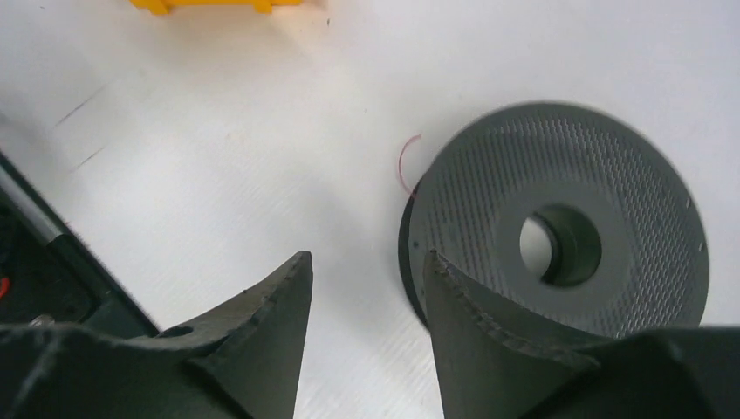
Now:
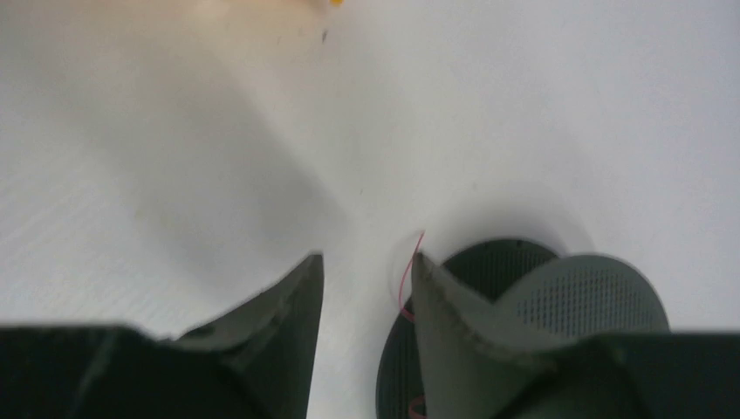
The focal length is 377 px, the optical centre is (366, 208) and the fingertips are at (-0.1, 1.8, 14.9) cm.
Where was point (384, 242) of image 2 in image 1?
[387, 144]
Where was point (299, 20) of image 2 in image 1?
[312, 16]
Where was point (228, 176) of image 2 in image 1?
[277, 110]
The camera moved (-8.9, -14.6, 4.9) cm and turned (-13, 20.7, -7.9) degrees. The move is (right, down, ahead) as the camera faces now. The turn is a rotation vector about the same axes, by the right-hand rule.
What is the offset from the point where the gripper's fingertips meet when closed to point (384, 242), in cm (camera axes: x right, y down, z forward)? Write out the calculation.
Same point in image 1: (387, 144)
Lens distortion: small
Without the rotation = (387, 144) rotated by (13, -20.7, 7.9) degrees = (260, 39)
Shift in y = 39 - 242 = -203 px
Pixels from centre = 39 - 208 = -169 px
Depth = (focal length * move down - pixels from centre * move ahead) / shift = (377 * (-14.6) - (-169) * 4.9) / (-203) = (-5504.2 - (-828.1)) / (-203) = -4676.1 / (-203) = 23.0 cm
Right of the camera = (x - centre x) * depth / focal length = (384 - 366) * 23.0 / 377 = 1.1 cm
Down from the camera = (y - centre y) * depth / focal length = (242 - 208) * 23.0 / 377 = 2.1 cm
From the fingertips = (right, down, depth) - fingertips = (1.1, 2.1, 23.0) - (-0.1, 1.8, 14.9) = (1.2, 0.3, 8.1) cm
Between the fingers? no
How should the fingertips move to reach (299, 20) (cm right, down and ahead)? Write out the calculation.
Same point in image 1: (312, 16)
Lens distortion: small
Without the rotation = (312, 16) rotated by (13, -20.7, 7.9) degrees = (178, -164)
Shift in y = -164 - 20 = -184 px
Pixels from centre = -164 - 208 = -372 px
Depth = (focal length * move down - pixels from centre * move ahead) / shift = (377 * (-14.6) - (-372) * 4.9) / (-184) = (-5504.2 - (-1822.8)) / (-184) = -3681.4 / (-184) = 20.0 cm
Right of the camera = (x - centre x) * depth / focal length = (299 - 366) * 20.0 / 377 = -3.6 cm
Down from the camera = (y - centre y) * depth / focal length = (20 - 208) * 20.0 / 377 = -10.0 cm
From the fingertips = (right, down, depth) - fingertips = (-3.6, -10.0, 20.0) - (-0.1, 1.8, 14.9) = (-3.5, -11.8, 5.1) cm
Between the fingers? no
